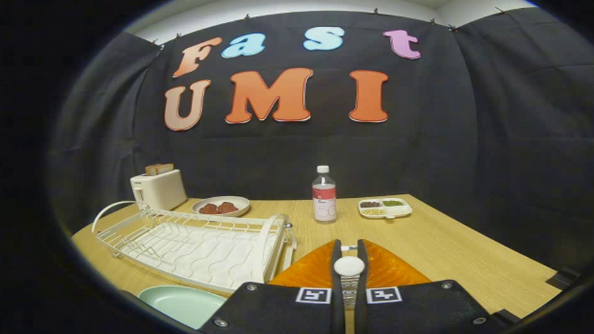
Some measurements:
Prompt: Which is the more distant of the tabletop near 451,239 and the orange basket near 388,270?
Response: The tabletop.

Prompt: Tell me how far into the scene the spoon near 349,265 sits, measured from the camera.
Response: 3.7 inches.

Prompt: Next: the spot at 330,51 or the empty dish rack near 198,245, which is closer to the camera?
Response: The empty dish rack near 198,245.

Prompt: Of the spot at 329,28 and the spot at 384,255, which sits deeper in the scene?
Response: The spot at 329,28.

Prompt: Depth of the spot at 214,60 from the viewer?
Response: 30.2 inches.

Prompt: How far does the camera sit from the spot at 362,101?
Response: 29.1 inches.

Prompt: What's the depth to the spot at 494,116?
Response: 22.0 inches.

